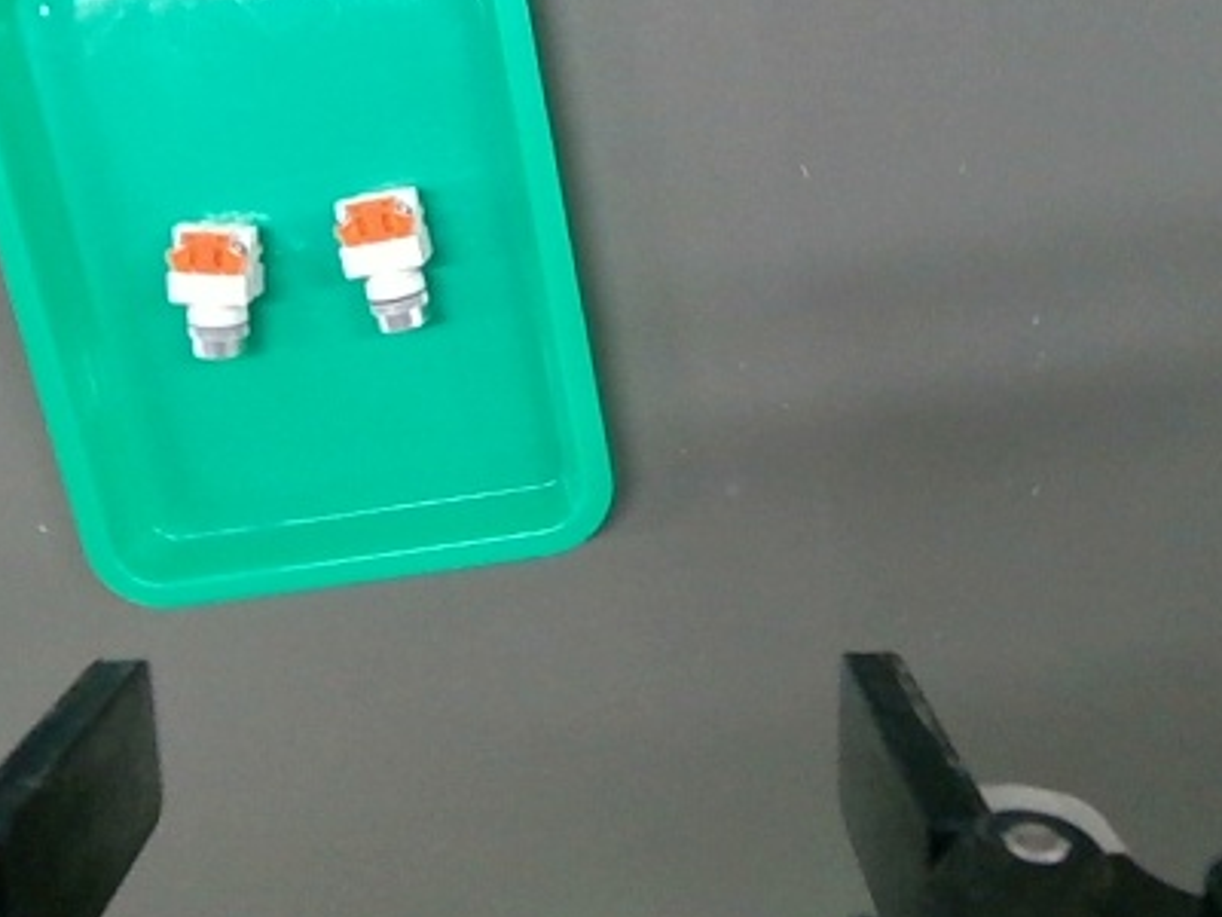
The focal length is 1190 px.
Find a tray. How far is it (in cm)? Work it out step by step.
Location: (478, 62)
Edge pixels: (7, 285), (560, 181)
Apparent span = √((560 − 7)² + (285 − 181)²) = 563 px
Real span ≈ 26.4 cm
Depth = focal length × real span / apparent span = 1190 × 26.4 / 563 = 55.8 cm
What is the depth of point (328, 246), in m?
0.572
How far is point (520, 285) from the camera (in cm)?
57.0
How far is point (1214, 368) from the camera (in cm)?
56.4
